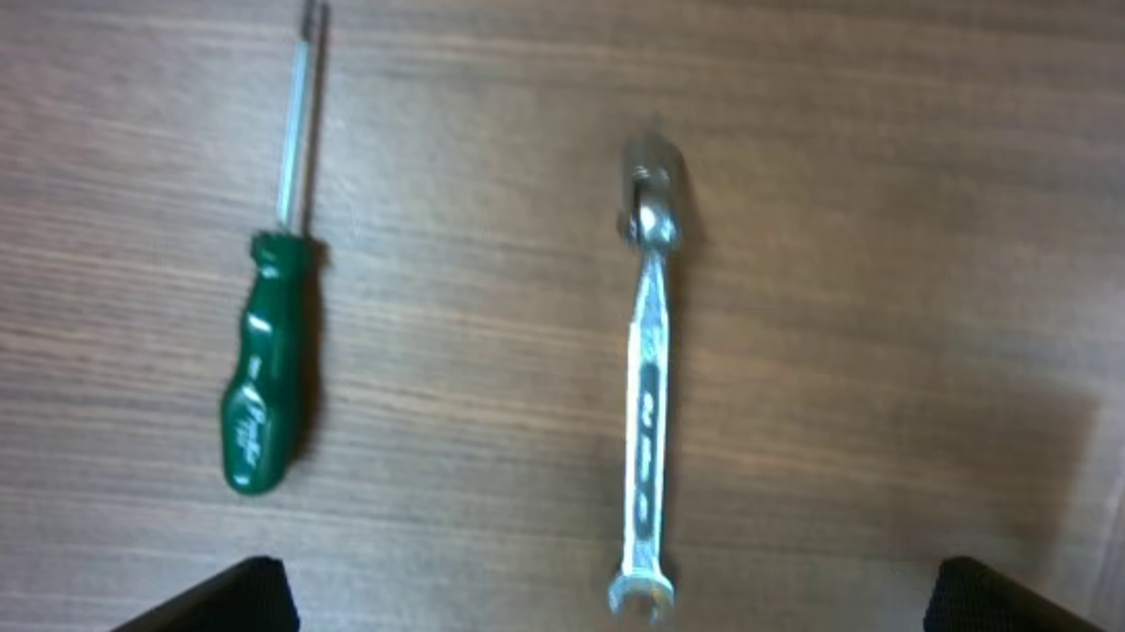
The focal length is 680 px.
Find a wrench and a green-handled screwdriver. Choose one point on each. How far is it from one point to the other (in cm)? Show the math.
Wrench: pixel (649, 217), depth ≈ 16.9 cm
Green-handled screwdriver: pixel (263, 398), depth ≈ 18.2 cm
Offset in the image plane ≈ 11.4 cm
Depth offset = 18.2 − 16.9 = 1.3 cm
Distance = √(offset in the image plane² + depth offset²) = √(11.4² + 1.3²) = 11.5 cm
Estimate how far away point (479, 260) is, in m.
0.196
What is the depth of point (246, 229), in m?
0.193
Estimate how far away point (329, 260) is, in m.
0.195
